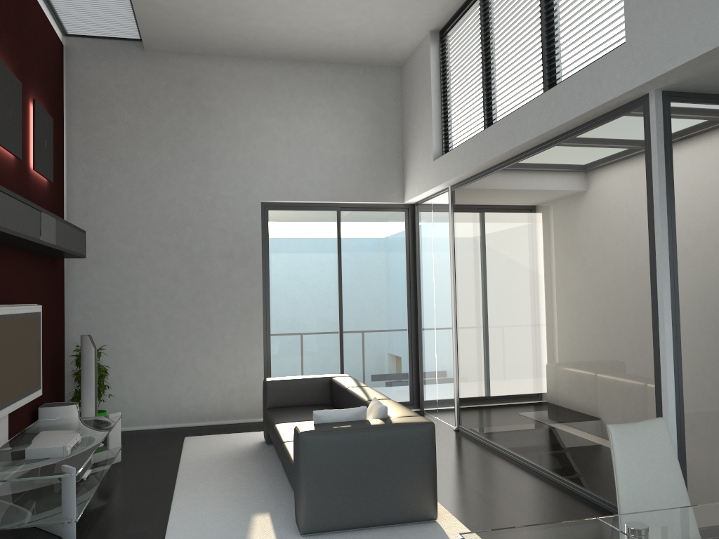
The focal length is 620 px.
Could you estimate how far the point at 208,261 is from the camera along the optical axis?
7.53 m

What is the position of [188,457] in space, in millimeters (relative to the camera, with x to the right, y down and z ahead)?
(-1614, 1780, 5880)

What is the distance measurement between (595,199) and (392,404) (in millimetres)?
2096

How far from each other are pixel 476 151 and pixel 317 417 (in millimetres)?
3065

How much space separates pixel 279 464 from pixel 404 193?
3949 mm

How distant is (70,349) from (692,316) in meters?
6.33

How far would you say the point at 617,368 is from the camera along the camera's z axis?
4134mm

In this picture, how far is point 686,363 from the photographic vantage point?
12.2 ft

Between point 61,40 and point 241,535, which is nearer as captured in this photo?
point 241,535

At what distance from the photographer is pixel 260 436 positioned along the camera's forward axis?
22.0 ft

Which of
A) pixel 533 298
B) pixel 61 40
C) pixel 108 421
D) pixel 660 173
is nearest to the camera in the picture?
pixel 660 173

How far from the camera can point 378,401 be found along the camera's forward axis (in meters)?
4.47

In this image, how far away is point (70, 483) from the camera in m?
3.93

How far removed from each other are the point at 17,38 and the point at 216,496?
4312 mm

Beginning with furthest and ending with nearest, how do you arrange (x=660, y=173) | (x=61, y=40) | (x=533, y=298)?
1. (x=61, y=40)
2. (x=533, y=298)
3. (x=660, y=173)

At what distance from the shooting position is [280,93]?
25.7 feet

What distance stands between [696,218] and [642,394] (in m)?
1.13

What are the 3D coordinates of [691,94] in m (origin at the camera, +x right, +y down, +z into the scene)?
(2.03, -1.07, 3.81)

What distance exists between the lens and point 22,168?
561cm

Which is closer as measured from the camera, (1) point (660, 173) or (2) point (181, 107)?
(1) point (660, 173)

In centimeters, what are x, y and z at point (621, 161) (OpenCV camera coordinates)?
(171, -71, 407)

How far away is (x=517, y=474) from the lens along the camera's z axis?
5.14 m

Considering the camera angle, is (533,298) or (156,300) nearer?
(533,298)
